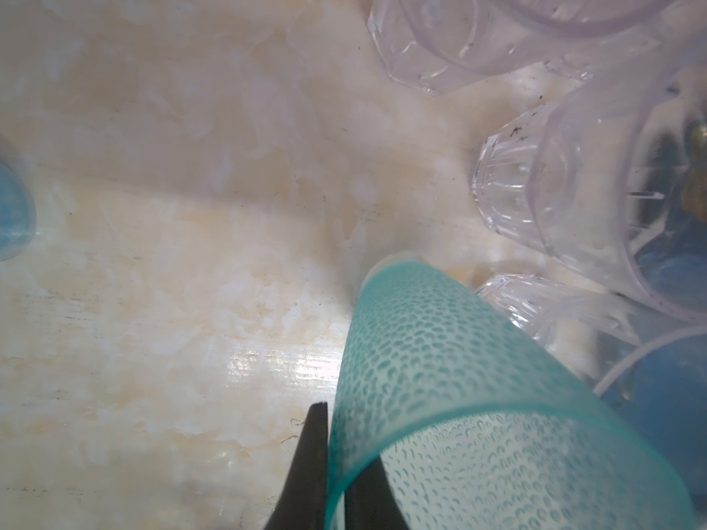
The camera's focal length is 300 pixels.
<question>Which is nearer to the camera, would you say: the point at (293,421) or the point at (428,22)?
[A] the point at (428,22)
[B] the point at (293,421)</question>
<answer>[A] the point at (428,22)</answer>
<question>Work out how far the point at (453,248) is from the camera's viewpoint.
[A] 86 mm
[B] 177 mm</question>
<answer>[B] 177 mm</answer>
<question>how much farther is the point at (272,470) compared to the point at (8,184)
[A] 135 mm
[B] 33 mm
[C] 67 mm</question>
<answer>[C] 67 mm</answer>
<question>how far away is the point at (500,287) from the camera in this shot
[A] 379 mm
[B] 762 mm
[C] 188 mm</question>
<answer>[C] 188 mm</answer>
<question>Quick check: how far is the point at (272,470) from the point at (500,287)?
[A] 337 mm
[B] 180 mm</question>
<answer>[B] 180 mm</answer>
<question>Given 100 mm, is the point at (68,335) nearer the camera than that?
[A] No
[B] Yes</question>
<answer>[A] No</answer>
